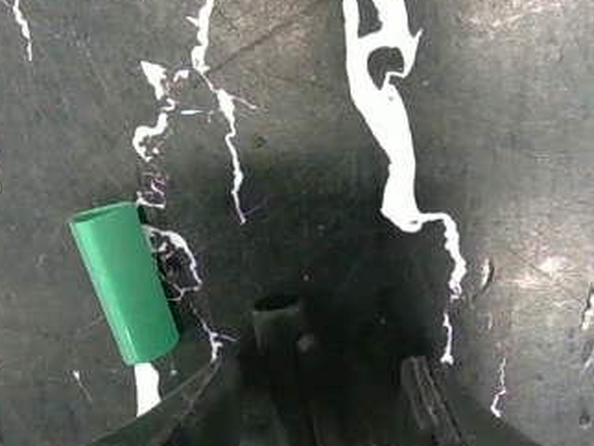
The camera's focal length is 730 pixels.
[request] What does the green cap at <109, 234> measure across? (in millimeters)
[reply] 12 mm
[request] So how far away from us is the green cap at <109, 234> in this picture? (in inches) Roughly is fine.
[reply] 5 in
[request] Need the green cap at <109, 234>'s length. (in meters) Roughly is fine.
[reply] 0.03 m
